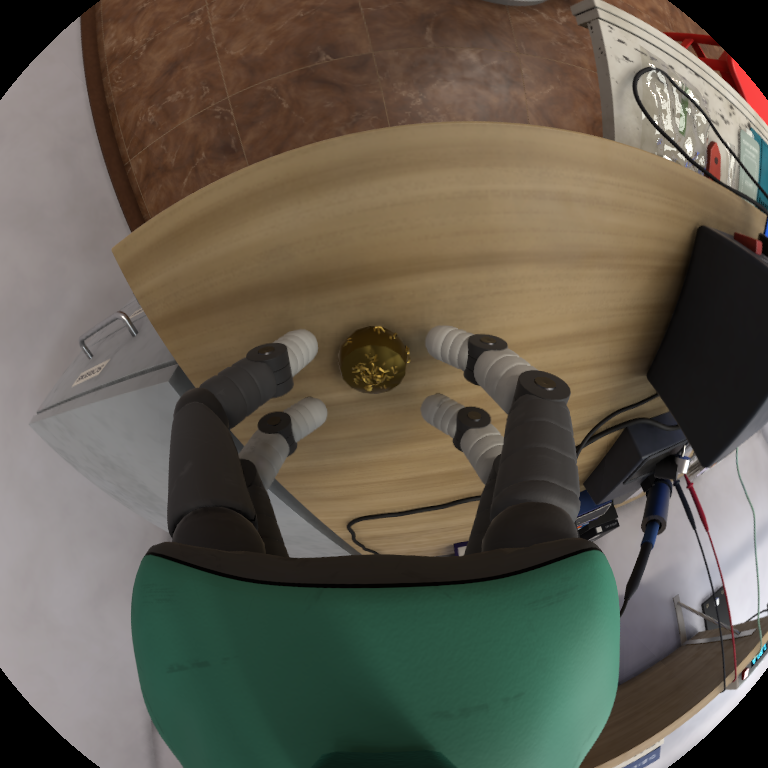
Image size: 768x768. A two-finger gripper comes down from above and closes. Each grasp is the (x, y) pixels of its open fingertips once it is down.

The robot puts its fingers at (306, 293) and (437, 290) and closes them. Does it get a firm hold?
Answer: No

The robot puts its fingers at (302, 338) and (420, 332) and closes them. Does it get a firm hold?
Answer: No

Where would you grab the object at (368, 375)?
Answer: [[316, 355], [429, 354]]

